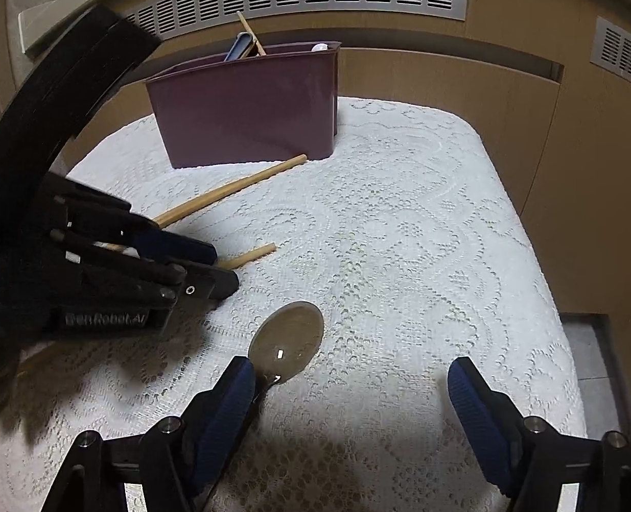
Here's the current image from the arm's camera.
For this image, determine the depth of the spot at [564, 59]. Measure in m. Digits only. 0.258
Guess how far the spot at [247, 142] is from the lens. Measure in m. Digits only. 0.280
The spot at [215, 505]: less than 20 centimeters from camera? Yes.
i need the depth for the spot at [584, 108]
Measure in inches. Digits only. 11.4
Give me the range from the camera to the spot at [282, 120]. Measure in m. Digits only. 0.260
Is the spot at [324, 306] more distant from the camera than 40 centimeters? No.
